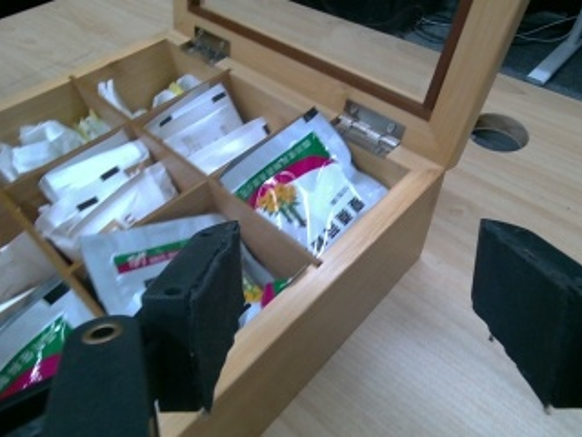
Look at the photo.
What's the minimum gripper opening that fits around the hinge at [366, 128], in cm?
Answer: 1.9
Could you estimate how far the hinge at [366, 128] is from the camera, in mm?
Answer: 210
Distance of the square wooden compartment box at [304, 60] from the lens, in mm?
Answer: 227
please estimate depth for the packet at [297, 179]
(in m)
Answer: 0.204
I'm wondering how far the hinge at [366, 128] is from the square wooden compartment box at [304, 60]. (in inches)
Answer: 2.3
